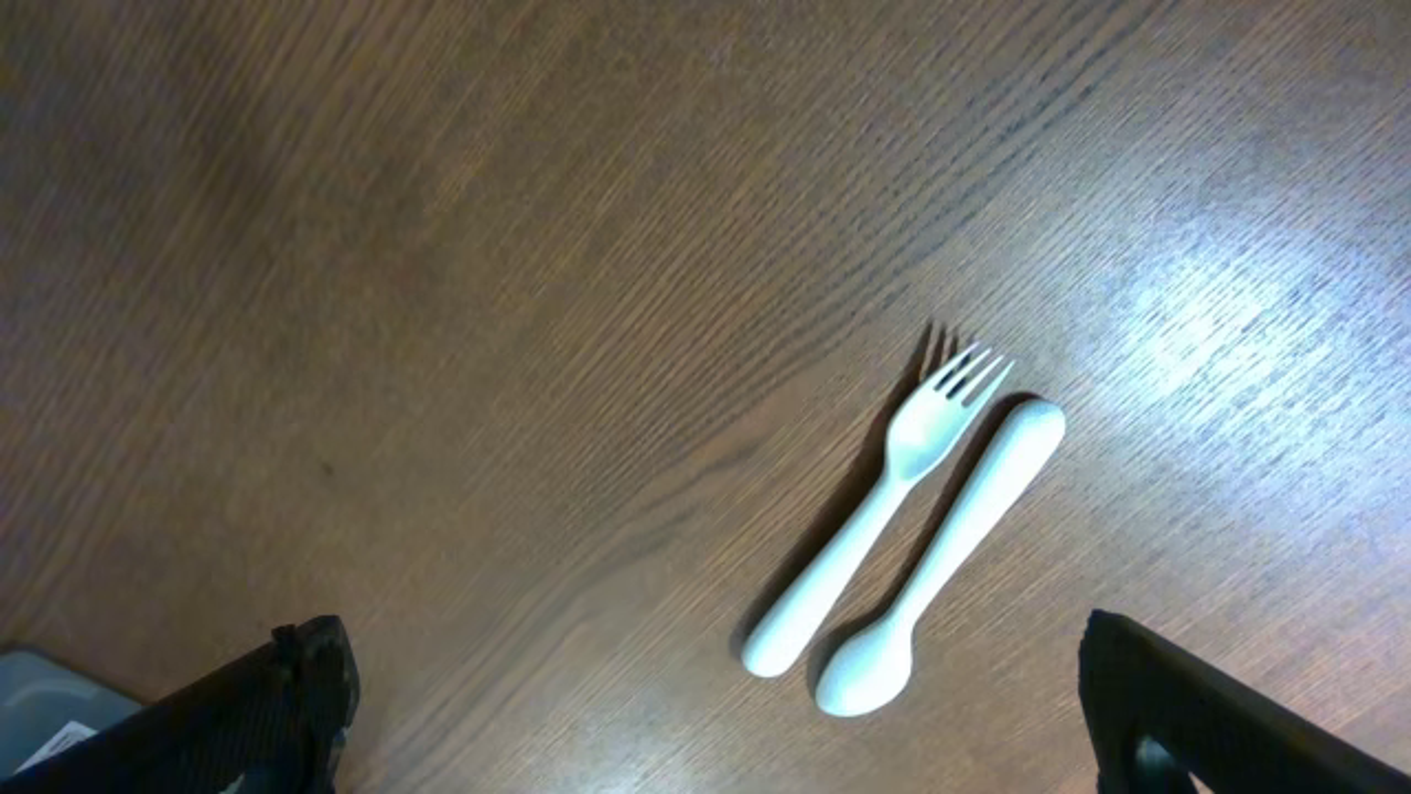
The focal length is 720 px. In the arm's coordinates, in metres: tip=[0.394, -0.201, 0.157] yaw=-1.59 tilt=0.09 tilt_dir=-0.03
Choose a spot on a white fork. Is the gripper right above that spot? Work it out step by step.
White fork: at (933, 417)
Going straight down, the gripper lands at: (701, 340)
Offset right in the picture ≈ 0.083 m
Offset up in the picture ≈ -0.027 m
Picture right, in the arm's axes = (cos(yaw), sin(yaw)) = (cos(-1.59), sin(-1.59)) = (-0.019, -1.000)
Picture up, in the arm's axes = (-sin(yaw), cos(yaw)) = (1.000, -0.019)
Move = offset right · picture right + offset up · picture up = 0.083 · (-0.019, -1.000) + (-0.027) · (1.000, -0.019) = (-0.029, -0.082) m
Goal = tip + move = (0.394, -0.201) + (-0.029, -0.082) = (0.365, -0.283) m
Distance to move = √((-0.029)² + (-0.082)²) = 0.087 m
Lined up (within 0.02 m)? 0.087 ≥ 0.02, so no
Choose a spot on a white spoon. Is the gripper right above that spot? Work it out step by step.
White spoon: at (869, 664)
Going straight down, the gripper lands at: (701, 340)
Offset right in the picture ≈ 0.069 m
Offset up in the picture ≈ -0.136 m
Picture right, in the arm's axes = (cos(yaw), sin(yaw)) = (cos(-1.59), sin(-1.59)) = (-0.019, -1.000)
Picture up, in the arm's axes = (-sin(yaw), cos(yaw)) = (1.000, -0.019)
Move = offset right · picture right + offset up · picture up = 0.069 · (-0.019, -1.000) + (-0.136) · (1.000, -0.019) = (-0.137, -0.066) m
Goal = tip + move = (0.394, -0.201) + (-0.137, -0.066) = (0.257, -0.267) m
Distance to move = √((-0.137)² + (-0.066)²) = 0.152 m
Lined up (within 0.02 m)? 0.152 ≥ 0.02, so no
